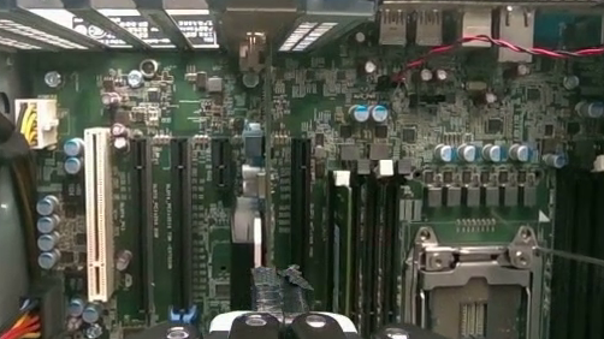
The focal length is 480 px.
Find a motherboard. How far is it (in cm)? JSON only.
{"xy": [378, 178], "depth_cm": 23.9}
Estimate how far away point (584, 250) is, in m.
0.254
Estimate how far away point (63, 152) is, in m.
0.240
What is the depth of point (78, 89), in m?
0.240
